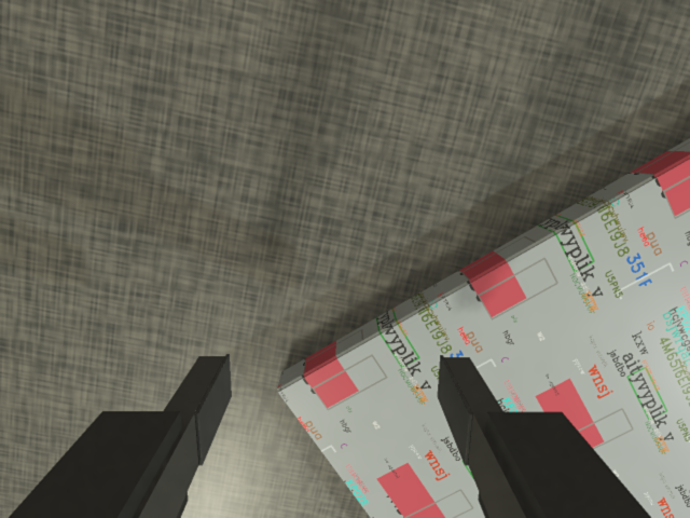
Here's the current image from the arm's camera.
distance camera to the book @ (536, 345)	0.17 meters
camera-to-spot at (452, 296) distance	0.16 meters
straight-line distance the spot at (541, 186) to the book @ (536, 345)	0.06 meters
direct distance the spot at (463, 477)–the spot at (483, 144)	0.14 meters
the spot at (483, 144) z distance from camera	0.16 meters
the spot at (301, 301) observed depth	0.18 meters
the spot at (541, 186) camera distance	0.17 meters
